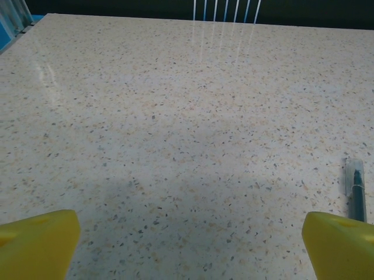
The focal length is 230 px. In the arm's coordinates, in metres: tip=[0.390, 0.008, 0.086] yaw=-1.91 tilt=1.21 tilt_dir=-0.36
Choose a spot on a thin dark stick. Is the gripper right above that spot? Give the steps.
Thin dark stick: at (357, 193)
Spot straight below the gripper: (184, 268)
Error right in the picture ≈ 0.139 m
Error up in the picture ≈ 0.055 m
Picture right, in the arm's axes = (cos(yaw), sin(yaw)) = (cos(-1.91), sin(-1.91)) = (-0.333, -0.943)
Picture up, in the arm's axes = (-sin(yaw), cos(yaw)) = (0.943, -0.333)
Move = error right * picture right + error up * picture up = 0.139 * (-0.333, -0.943) + 0.055 * (0.943, -0.333) = (0.006, -0.149) m
Goal = tip + move = (0.390, 0.008) + (0.006, -0.149) = (0.396, -0.141) m
Distance to move = sqrt(0.006^2 + (-0.149)^2) = 0.149 m
Lined up (within 0.02 m)? 0.149 >= 0.02, so no
